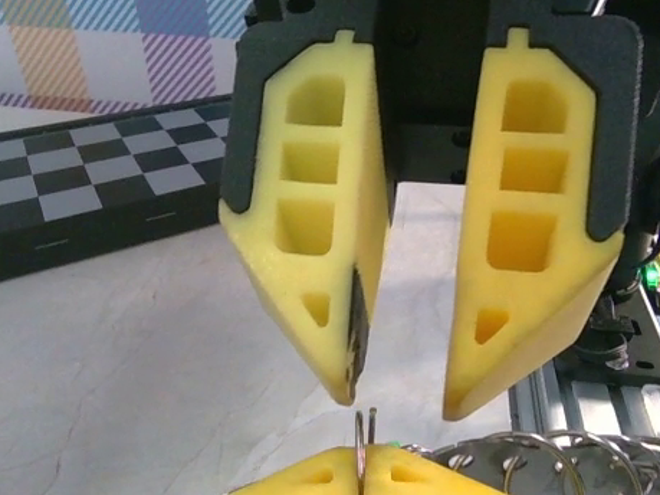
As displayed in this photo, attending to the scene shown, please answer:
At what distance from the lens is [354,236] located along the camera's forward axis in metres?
0.097

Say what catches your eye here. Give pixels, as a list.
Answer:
- keyring [361, 438]

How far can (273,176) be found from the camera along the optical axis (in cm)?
10.2

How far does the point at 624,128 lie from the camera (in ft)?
0.296

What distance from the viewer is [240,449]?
0.988ft

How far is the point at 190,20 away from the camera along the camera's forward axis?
684 mm

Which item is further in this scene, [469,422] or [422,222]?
[422,222]

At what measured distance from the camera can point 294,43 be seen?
10.7 cm

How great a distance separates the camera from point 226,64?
2.312 feet

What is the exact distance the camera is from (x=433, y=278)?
424 mm

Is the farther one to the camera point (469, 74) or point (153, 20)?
point (153, 20)

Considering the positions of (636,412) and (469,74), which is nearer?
(469,74)

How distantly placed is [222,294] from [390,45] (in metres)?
0.307

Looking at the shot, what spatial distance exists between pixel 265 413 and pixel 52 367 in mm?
138

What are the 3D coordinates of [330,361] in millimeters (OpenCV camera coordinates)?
(0, 19, 93)

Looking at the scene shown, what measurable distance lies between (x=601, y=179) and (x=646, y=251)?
1.073 feet

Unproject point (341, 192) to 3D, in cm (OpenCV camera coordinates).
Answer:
(0.2, -1.0, 9.9)

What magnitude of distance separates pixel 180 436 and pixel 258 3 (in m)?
0.251
